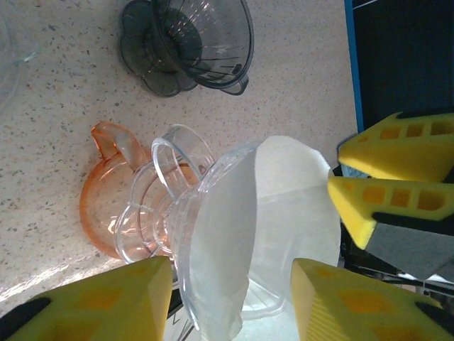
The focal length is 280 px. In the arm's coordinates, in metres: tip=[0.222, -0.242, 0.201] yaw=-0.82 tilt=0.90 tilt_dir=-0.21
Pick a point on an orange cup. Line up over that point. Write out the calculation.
Orange cup: at (100, 206)
Spot straight below the gripper: (178, 252)
Error right in the picture ≈ 0.024 m, ignoring height (the point only appears left of the landing spot because of the viewpoint)
Error up in the picture ≈ 0.002 m
Picture right, in the arm's axes = (cos(yaw), sin(yaw)) = (cos(-0.82), sin(-0.82)) = (0.682, -0.731)
Picture up, in the arm's axes = (-sin(yaw), cos(yaw)) = (0.731, 0.682)
Move = error right · picture right + error up · picture up = 0.024 · (0.682, -0.731) + 0.002 · (0.731, 0.682) = (0.018, -0.016) m
Goal = tip + move = (0.222, -0.242) + (0.018, -0.016) = (0.240, -0.258) m
Distance to move = √(0.018² + (-0.016)²) = 0.024 m
Lined up before the move (within 0.02 m)? 0.024 ≥ 0.02, so no
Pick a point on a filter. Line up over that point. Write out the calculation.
Filter: at (291, 206)
Spot straight below the gripper: (178, 252)
Error right in the picture ≈ 0.078 m
Error up in the picture ≈ 0.012 m
Picture right, in the arm's axes = (cos(yaw), sin(yaw)) = (cos(-0.82), sin(-0.82)) = (0.682, -0.731)
Picture up, in the arm's axes = (-sin(yaw), cos(yaw)) = (0.731, 0.682)
Move = error right · picture right + error up · picture up = 0.078 · (0.682, -0.731) + 0.012 · (0.731, 0.682) = (0.062, -0.049) m
Goal = tip + move = (0.222, -0.242) + (0.062, -0.049) = (0.284, -0.291) m
Distance to move = √(0.062² + (-0.049)²) = 0.079 m
Lined up before the move (within 0.02 m)? 0.079 ≥ 0.02, so no
